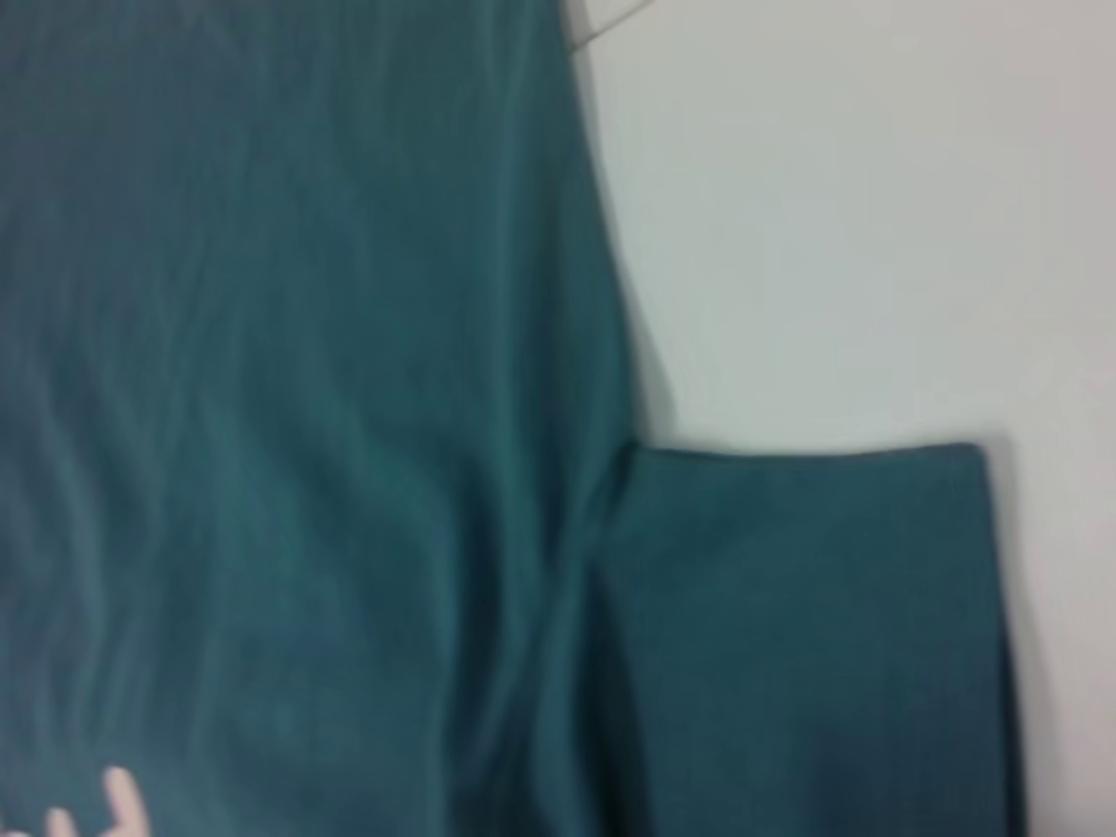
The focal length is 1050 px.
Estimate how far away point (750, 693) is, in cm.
21.9
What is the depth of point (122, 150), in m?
0.440
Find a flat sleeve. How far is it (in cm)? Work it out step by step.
Pixel: (802, 630)
Opposite edges: (618, 646), (1009, 641)
Size in the image = √((1009 - 618)² + (646 - 641)²) = 391 px
Real size ≈ 8.1 cm
Distance from the camera = focal length · real size / size in the image = 1050 · 8.1 / 391 = 21.8 cm
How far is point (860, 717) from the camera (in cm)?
20.5
